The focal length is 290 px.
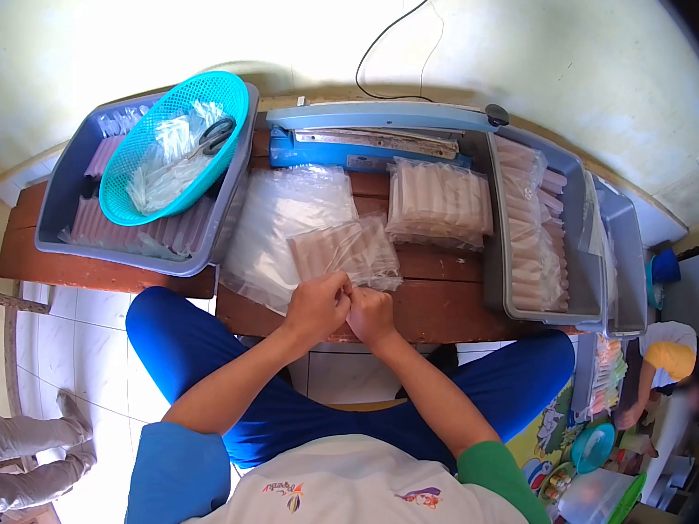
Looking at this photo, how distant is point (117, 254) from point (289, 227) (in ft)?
1.019

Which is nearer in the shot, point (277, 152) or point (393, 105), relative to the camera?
point (393, 105)

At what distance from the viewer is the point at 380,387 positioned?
74.1 cm

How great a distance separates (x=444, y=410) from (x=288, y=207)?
43.8 centimetres

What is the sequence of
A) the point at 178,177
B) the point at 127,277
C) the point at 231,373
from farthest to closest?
the point at 127,277
the point at 178,177
the point at 231,373

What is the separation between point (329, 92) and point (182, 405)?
2.062 feet

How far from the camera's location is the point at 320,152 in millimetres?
515

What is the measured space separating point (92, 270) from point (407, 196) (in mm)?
689

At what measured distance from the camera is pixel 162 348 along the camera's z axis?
0.345 m

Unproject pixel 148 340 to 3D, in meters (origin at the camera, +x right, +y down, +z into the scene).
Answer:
(-0.307, 0.118, 0.348)

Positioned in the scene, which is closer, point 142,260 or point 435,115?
point 142,260

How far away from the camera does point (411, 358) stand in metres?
0.423

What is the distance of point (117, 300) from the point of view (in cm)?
74.8

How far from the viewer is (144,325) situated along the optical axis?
0.350m

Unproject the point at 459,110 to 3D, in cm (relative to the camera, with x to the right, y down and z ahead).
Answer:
(19.6, -26.3, 42.0)

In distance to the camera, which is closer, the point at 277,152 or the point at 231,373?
the point at 231,373

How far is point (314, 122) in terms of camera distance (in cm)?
45.4

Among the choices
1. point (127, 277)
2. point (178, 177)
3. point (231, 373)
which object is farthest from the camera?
point (127, 277)

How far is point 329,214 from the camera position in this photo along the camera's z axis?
1.731ft

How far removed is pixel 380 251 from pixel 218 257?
0.961 ft

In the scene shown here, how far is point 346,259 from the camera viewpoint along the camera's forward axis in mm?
486

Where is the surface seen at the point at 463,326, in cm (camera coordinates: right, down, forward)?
(22.2, 12.0, 51.0)

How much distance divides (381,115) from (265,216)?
280 millimetres
